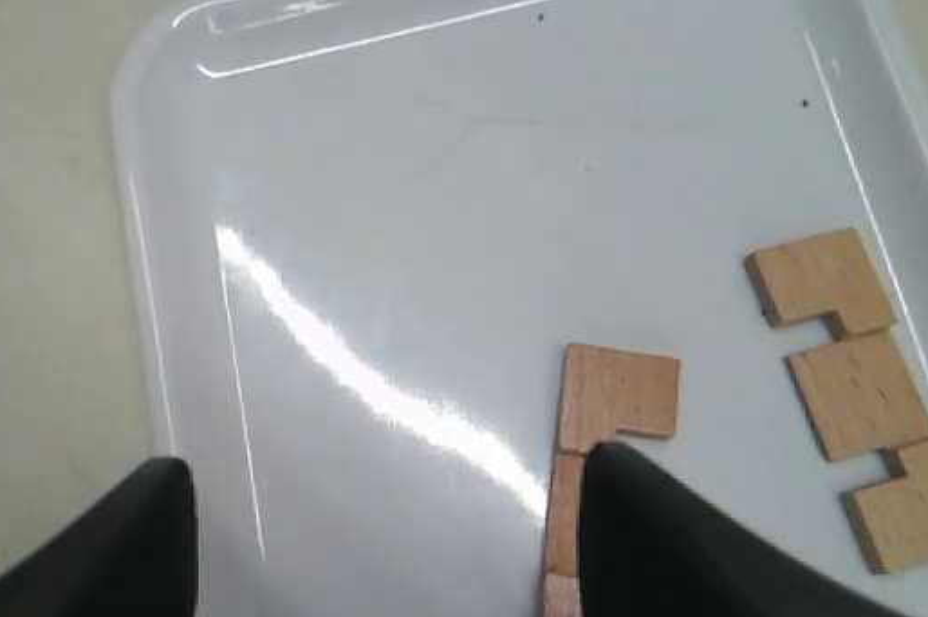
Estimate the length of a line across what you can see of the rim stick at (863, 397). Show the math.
Physical size ≈ 2.6 cm
Edges: (809, 420), (911, 378)
Apparent size = √((911 - 809)² + (420 - 378)²) = 110 px
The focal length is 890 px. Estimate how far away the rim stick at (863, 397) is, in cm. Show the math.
Distance from the camera = focal length × physical size / apparent size = 890 × 2.6 / 110 = 21.0 cm
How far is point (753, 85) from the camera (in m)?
0.230
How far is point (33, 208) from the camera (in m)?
0.229
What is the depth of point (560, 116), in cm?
23.0
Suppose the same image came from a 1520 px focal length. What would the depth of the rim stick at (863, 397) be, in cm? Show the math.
Distance from the camera = focal length × physical size / apparent size = 1520 × 2.6 / 110 = 35.9 cm
